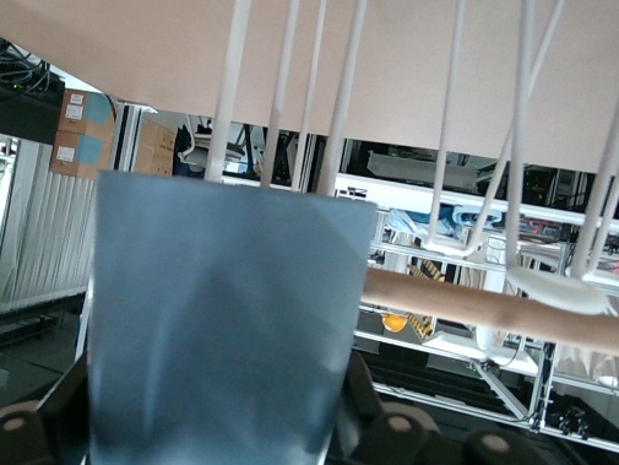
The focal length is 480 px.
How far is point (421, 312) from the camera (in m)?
0.17
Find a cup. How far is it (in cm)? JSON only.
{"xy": [223, 325], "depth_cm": 11.5}
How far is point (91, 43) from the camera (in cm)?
55.4
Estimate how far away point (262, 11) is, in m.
0.37
